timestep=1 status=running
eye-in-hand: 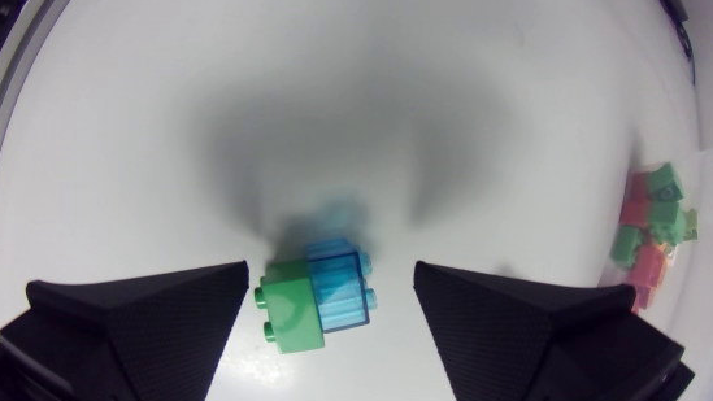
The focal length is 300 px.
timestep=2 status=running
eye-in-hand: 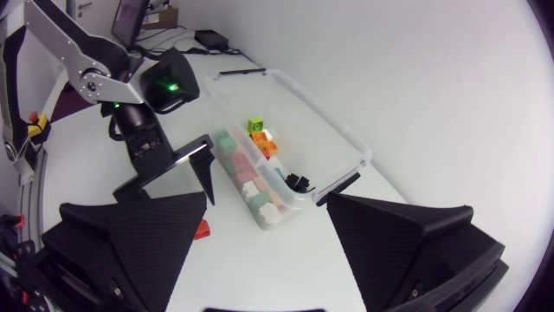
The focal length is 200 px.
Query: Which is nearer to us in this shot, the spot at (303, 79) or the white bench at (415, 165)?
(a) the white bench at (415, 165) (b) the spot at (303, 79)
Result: a
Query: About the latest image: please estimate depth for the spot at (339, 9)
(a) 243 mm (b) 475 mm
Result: b
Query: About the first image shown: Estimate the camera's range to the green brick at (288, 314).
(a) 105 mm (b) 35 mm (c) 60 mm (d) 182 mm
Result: a
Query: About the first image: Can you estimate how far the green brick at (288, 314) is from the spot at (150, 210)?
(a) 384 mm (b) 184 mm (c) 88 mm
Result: c
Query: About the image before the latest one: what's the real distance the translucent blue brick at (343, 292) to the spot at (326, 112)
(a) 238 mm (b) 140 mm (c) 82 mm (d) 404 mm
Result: c
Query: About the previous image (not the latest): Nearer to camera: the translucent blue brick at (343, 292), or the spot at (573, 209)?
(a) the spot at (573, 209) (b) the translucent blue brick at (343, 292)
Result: b
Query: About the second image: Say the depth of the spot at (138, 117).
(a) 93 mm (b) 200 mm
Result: b
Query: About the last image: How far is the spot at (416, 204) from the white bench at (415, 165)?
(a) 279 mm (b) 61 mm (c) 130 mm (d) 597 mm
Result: c
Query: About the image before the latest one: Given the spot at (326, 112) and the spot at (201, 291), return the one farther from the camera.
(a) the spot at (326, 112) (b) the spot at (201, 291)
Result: a
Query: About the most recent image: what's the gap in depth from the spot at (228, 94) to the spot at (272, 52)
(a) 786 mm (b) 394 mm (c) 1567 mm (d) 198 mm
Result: b
